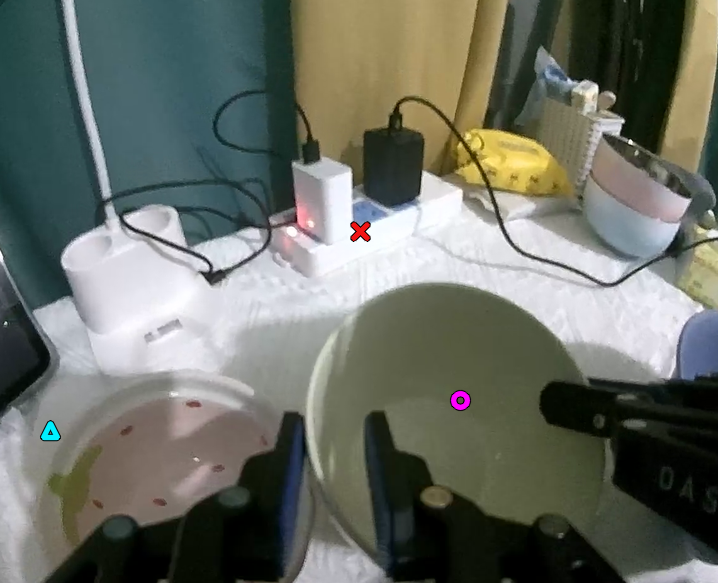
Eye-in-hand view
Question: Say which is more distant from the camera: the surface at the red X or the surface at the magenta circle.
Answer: The surface at the red X

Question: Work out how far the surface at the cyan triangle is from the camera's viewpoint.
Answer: 17.2cm

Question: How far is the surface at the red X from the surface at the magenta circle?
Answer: 16.8cm

